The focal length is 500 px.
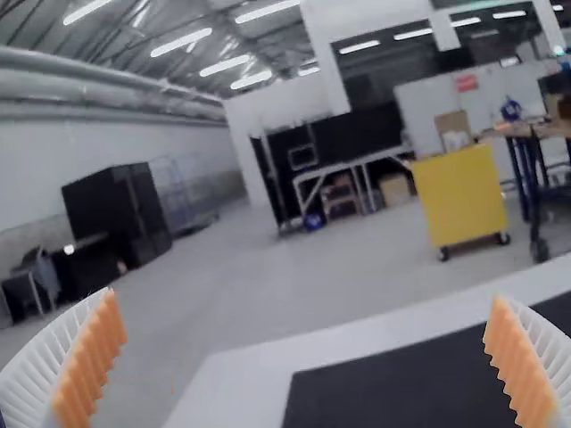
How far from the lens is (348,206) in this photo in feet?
22.76

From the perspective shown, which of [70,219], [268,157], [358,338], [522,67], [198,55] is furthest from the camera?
[198,55]

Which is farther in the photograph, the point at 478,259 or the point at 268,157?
the point at 268,157

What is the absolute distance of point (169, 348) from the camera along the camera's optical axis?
3.63 meters

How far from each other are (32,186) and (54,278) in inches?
46.92

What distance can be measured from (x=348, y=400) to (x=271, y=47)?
878.1 centimetres

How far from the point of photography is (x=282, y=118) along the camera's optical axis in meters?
7.62

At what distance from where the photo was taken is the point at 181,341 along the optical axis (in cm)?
372.3

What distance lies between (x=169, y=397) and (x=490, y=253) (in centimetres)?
264.0

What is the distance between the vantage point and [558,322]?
2.586 feet

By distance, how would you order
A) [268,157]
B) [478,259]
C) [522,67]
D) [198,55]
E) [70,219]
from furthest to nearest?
[198,55] → [268,157] → [70,219] → [522,67] → [478,259]

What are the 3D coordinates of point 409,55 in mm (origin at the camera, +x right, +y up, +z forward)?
(1451, 2375, 6516)

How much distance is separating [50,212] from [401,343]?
5866 millimetres

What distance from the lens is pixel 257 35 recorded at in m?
8.35

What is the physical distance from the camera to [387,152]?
6075mm

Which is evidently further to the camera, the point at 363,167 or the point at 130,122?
the point at 130,122

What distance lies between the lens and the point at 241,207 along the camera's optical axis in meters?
8.87

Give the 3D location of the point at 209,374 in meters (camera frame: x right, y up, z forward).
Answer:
(-0.228, -0.350, 1.074)

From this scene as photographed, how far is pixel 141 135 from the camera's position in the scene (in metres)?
7.72

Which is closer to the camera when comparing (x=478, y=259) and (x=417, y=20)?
(x=478, y=259)

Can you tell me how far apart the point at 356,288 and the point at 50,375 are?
3875 mm

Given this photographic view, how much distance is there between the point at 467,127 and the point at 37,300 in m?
5.03

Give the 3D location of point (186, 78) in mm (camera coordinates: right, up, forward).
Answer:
(-2417, 2859, 9163)
